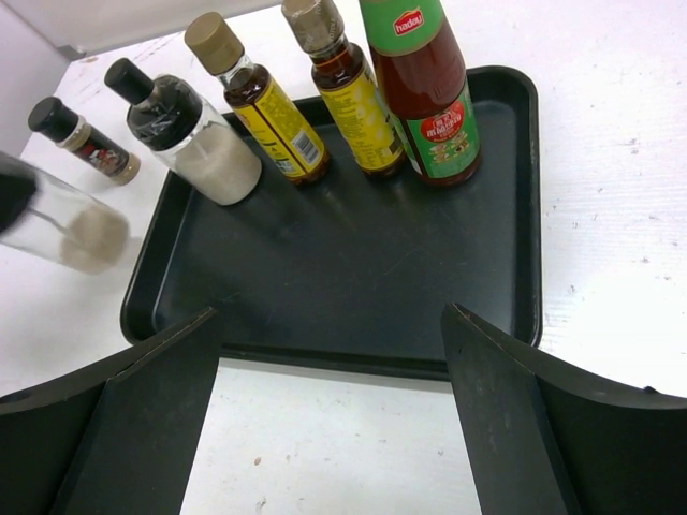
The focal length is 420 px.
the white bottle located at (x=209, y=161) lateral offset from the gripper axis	left: 0.11 m
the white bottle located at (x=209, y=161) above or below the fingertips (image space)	above
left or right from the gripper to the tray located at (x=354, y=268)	right
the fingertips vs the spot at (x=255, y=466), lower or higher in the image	higher
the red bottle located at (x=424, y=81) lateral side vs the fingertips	right
